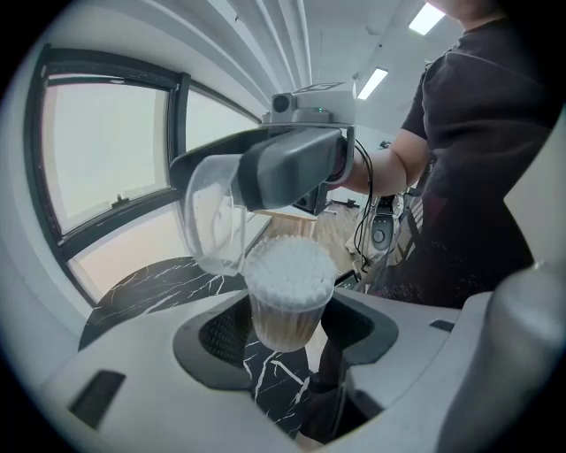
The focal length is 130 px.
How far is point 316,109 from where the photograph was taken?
10.4cm

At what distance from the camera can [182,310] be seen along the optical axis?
0.204 ft

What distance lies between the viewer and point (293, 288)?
7.2 cm

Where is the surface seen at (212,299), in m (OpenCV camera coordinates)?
(-0.051, 0.053, 0.082)

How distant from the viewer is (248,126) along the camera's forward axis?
1621mm

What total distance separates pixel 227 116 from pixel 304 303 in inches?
69.31

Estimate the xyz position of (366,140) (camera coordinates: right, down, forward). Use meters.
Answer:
(2.164, -2.257, 2.847)

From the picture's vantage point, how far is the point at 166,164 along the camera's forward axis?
702mm

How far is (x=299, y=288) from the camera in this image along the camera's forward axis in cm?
7.2

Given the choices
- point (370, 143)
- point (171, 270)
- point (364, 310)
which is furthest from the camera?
point (370, 143)

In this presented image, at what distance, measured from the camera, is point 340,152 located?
0.112 metres

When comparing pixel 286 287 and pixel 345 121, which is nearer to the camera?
pixel 286 287

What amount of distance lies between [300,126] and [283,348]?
200 millimetres

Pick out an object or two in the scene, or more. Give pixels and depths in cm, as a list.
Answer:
- cotton swab container (285,305): 6.9 cm

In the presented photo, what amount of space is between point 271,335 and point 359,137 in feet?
13.741

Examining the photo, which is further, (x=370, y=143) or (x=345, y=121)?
(x=370, y=143)

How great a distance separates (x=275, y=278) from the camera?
3.01 inches

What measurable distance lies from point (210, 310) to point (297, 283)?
0.058m
